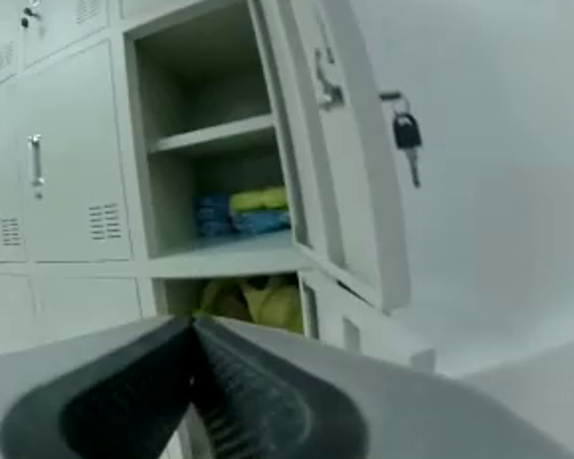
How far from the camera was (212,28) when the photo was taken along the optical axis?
1.571 feet

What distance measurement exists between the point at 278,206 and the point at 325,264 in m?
0.413

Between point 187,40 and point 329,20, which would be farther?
point 187,40

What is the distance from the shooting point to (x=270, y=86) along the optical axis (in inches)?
16.18

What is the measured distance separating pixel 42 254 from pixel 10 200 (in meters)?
0.158

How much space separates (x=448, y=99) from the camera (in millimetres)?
341

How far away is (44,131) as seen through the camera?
1.467 feet

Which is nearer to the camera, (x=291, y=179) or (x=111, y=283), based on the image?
(x=291, y=179)

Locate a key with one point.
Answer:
(404, 137)

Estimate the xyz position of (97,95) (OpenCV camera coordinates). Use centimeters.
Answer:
(-33.5, -23.8, 42.8)

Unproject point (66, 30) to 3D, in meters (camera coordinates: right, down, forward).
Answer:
(-0.439, -0.408, 0.411)

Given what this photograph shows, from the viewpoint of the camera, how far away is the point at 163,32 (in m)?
0.440

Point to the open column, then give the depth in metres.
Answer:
(220, 173), 0.809 metres

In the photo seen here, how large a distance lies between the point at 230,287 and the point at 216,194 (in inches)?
9.54

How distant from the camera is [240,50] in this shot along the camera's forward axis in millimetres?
599

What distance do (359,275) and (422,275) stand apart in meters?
0.160

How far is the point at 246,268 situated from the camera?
0.453 meters

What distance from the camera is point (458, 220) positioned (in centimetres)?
36.3

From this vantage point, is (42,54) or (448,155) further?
(42,54)
